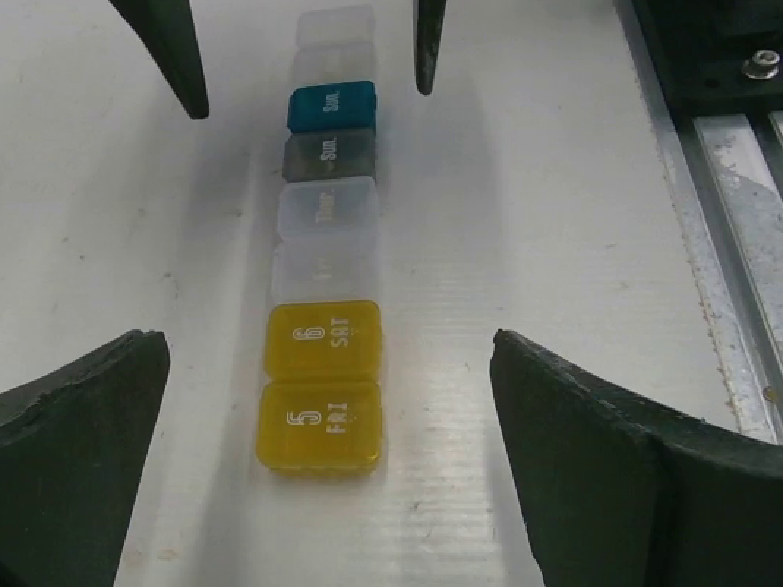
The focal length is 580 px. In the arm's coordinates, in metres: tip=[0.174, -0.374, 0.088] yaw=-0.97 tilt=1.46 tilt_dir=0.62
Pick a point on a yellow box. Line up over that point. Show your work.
Yellow box: at (318, 428)
Going straight down, the gripper lands at: (352, 406)
Gap right in the picture ≈ -0.011 m
Gap up in the picture ≈ -0.007 m
Picture right, in the arm's axes = (cos(yaw), sin(yaw)) = (cos(-0.97), sin(-0.97)) = (0.565, -0.825)
Picture up, in the arm's axes = (-sin(yaw), cos(yaw)) = (0.825, 0.565)
Move = gap right × picture right + gap up × picture up = -0.011 × (0.565, -0.825) + (-0.007) × (0.825, 0.565) = (-0.012, 0.005) m
New position = tip + move = (0.174, -0.374) + (-0.012, 0.005) = (0.162, -0.369) m
Distance to move = √((-0.012)² + 0.005²) = 0.013 m
Lined up before the move (within 0.02 m)? 0.013 < 0.02, so yes
